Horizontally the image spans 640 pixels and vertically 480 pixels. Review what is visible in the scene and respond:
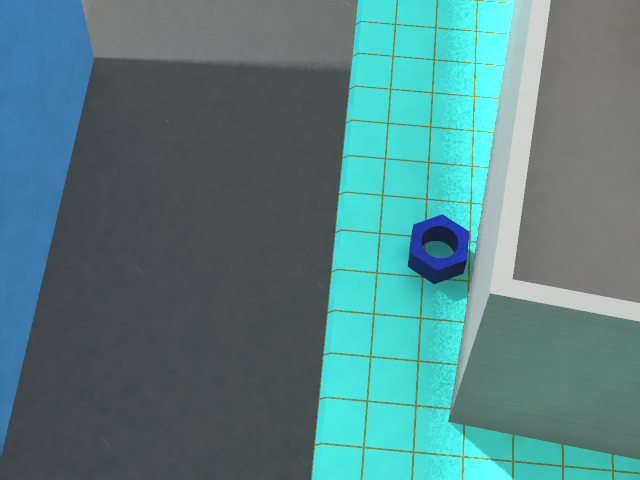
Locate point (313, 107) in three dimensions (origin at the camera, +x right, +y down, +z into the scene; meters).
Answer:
(-0.008, -0.153, 1.374)

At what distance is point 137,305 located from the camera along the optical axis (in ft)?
4.074

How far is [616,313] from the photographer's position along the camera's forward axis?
25.0cm

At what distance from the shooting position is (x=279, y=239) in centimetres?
128.5

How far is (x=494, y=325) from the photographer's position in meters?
0.264

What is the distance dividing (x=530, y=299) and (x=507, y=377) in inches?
1.58

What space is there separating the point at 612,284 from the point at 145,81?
3.635 ft

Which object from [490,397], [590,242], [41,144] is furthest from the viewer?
[41,144]

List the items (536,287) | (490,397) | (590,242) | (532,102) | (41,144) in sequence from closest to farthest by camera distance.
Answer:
(536,287) < (532,102) < (490,397) < (590,242) < (41,144)

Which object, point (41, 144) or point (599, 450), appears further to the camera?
point (41, 144)

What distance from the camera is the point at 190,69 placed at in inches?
55.00

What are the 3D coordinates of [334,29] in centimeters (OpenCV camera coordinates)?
(1.8, -25.4, 143.2)

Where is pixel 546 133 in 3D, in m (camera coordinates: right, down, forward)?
(0.069, -0.032, 0.360)

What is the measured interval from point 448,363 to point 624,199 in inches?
2.95

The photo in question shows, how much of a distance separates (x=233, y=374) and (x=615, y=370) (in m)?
0.954

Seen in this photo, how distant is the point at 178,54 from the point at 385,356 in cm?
112.6

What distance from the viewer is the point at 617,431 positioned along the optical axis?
30.0 centimetres

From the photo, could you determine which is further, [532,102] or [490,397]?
[490,397]

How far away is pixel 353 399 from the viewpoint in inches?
12.56

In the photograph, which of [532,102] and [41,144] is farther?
[41,144]

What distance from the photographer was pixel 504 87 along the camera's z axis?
349 mm

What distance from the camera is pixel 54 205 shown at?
1277 millimetres
